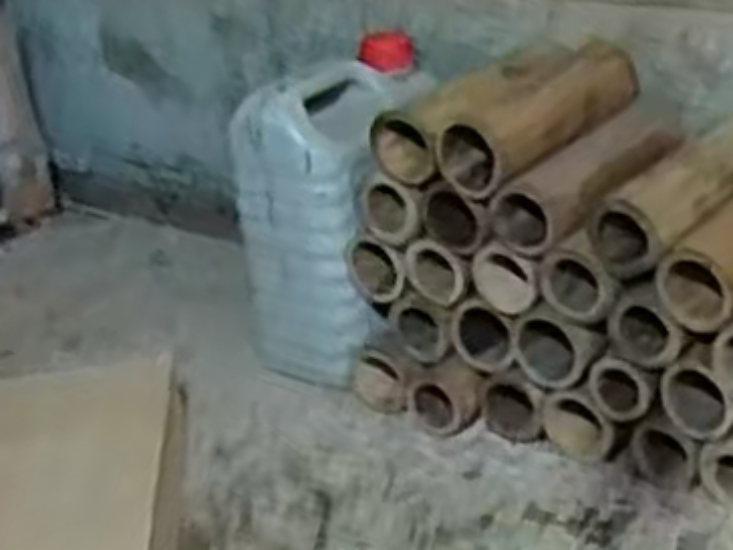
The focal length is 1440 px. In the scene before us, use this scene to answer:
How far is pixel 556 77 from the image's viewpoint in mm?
1023

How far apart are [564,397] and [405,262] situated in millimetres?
153

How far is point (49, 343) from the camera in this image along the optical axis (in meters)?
1.27

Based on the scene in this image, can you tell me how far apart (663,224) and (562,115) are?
12.1cm

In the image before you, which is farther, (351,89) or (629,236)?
(351,89)

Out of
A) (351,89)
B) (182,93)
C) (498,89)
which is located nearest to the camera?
(498,89)

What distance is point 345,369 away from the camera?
1.12 meters

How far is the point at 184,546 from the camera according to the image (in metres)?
0.98

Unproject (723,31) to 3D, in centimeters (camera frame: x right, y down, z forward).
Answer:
(25.8, -17.8, 102.1)

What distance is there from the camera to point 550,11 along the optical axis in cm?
113.6

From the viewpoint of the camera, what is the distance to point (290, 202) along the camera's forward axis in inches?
42.21

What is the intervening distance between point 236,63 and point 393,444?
0.46 metres

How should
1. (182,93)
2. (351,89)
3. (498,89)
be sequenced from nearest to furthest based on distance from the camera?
(498,89)
(351,89)
(182,93)

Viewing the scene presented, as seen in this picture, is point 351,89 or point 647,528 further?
point 351,89

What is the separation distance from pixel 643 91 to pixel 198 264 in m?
0.50

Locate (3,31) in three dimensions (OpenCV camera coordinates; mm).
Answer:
(-335, -229, 1427)

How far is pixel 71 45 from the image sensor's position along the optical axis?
1.48 metres

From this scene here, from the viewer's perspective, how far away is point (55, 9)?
1.44 m

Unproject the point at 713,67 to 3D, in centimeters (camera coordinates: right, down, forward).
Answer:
(25.3, -15.3, 103.1)

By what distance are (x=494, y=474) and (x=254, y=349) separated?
25.3 centimetres

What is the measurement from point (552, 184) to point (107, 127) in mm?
684

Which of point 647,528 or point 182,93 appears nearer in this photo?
point 647,528

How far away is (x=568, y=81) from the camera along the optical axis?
1.01 metres
